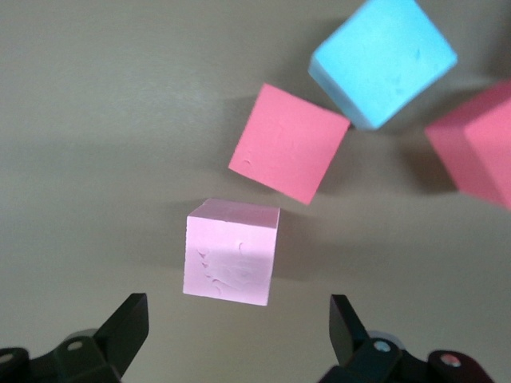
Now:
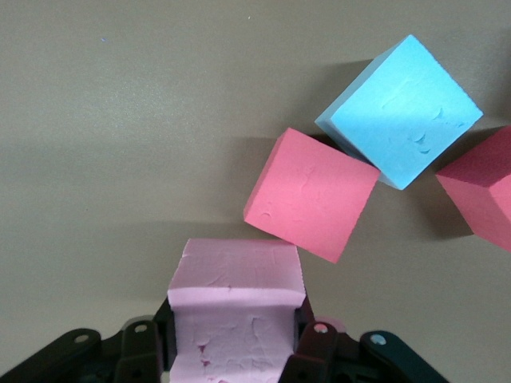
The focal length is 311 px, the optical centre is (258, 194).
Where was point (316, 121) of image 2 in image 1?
[308, 70]
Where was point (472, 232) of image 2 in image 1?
[457, 188]
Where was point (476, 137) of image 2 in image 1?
[464, 95]
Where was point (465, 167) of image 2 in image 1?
[448, 119]
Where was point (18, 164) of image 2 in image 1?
[41, 105]
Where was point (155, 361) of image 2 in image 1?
on the gripper
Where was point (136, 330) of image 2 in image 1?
on the gripper
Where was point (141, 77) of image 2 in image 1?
[152, 28]
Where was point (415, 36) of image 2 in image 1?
out of view
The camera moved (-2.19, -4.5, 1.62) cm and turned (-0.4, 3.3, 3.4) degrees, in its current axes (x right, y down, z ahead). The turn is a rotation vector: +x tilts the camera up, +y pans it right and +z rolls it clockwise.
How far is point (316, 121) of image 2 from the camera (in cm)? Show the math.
Match in image 1: (308, 70)
Lens distortion: small
Corrected for the turn = (308, 70) rotated by (0.4, -3.3, -3.4) degrees = (282, 66)
Disparity in y = 66 - 121 = -55 px
Pixels from centre = 66 - 194 = -128 px
Depth = (focal length × move down - pixels from centre × move ahead) / disparity = (311 × (-4.5) - (-128) × 1.62) / (-55) = (-1399.5 - (-207.36)) / (-55) = -1192.14 / (-55) = 21.7 cm
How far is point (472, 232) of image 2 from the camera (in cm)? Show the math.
Match in image 1: (457, 188)
Lens distortion: small
Corrected for the turn = (457, 188) rotated by (0.4, -3.3, -3.4) degrees = (432, 175)
Disparity in y = 175 - 232 = -57 px
Pixels from centre = 175 - 194 = -19 px
Depth = (focal length × move down - pixels from centre × move ahead) / disparity = (311 × (-4.5) - (-19) × 1.62) / (-57) = (-1399.5 - (-30.78)) / (-57) = -1368.72 / (-57) = 24.0 cm
